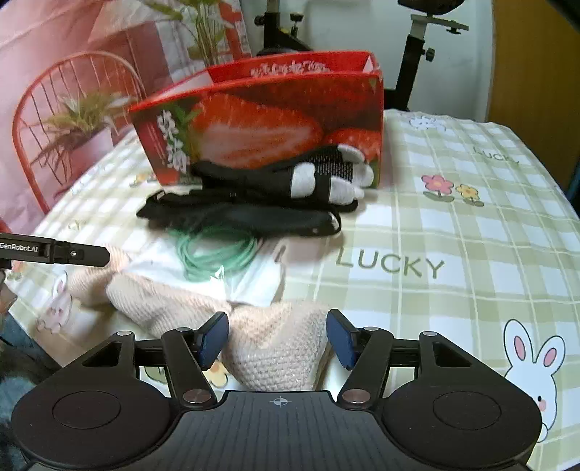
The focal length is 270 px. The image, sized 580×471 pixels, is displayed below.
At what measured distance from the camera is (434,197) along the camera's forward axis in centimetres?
25.7

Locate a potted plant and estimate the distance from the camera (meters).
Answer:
[86,144], 0.548 meters

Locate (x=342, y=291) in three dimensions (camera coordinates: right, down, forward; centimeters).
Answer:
(5.1, 3.0, 20.4)

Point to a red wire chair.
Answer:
[28,120]

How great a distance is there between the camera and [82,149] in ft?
1.78

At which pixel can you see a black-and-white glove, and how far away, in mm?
(326, 178), 249 mm

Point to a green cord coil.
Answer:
[217, 253]

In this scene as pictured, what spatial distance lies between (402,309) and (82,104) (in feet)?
2.61

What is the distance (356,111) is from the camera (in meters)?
0.22

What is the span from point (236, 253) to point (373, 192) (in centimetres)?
16.1

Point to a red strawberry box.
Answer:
(261, 120)

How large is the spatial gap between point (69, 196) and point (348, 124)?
1.840ft

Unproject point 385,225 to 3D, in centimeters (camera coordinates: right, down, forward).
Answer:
(10.3, -2.6, 24.2)

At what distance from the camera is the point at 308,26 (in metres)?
0.97

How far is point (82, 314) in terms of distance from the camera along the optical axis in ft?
0.77

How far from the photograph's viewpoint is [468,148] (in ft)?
1.05

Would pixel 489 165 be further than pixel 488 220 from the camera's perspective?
Yes

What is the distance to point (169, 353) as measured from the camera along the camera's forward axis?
0.246 feet

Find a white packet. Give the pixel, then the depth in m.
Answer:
(253, 279), 0.219 m

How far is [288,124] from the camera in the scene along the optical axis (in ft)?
0.82

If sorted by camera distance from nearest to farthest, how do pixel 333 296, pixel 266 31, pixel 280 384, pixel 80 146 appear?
pixel 280 384 → pixel 333 296 → pixel 80 146 → pixel 266 31

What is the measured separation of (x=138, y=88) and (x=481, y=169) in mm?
843

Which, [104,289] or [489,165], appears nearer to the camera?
[104,289]
